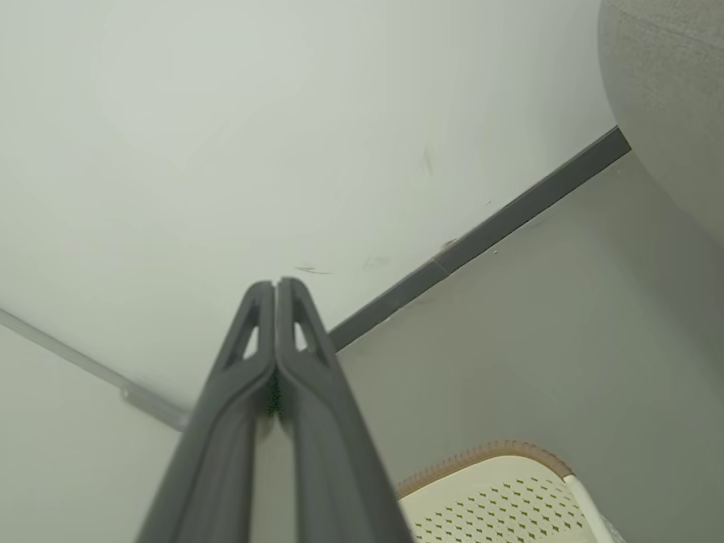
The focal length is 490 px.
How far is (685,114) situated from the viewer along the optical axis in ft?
1.32

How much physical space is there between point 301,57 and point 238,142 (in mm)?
150

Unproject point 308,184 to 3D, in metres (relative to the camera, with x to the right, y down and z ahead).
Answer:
(-0.087, -0.140, 0.812)

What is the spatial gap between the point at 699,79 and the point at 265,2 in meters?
0.49

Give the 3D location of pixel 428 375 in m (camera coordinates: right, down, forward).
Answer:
(0.104, 0.168, 0.825)

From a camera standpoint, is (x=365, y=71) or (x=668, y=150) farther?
(x=365, y=71)

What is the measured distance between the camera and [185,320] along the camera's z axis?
0.96 m

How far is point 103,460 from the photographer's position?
90.3cm

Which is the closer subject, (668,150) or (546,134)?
(668,150)

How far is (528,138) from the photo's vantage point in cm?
81.6

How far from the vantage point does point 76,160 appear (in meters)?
0.74

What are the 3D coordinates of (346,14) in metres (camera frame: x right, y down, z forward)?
(-0.023, -0.329, 0.675)

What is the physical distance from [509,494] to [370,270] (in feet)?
1.58

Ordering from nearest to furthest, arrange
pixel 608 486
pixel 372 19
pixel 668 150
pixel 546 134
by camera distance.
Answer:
pixel 668 150 → pixel 608 486 → pixel 372 19 → pixel 546 134

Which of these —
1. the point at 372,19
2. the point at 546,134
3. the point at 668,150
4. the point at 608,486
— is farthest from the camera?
the point at 546,134

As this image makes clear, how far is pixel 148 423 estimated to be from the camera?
1050mm

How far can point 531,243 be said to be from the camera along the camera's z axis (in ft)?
2.80

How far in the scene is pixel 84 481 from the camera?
0.84 meters

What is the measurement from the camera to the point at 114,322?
947 mm

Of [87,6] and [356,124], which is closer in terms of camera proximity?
[87,6]

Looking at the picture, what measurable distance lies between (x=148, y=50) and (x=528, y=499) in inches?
28.27

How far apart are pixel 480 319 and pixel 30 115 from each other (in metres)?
0.76

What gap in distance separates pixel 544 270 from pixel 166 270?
2.065 feet
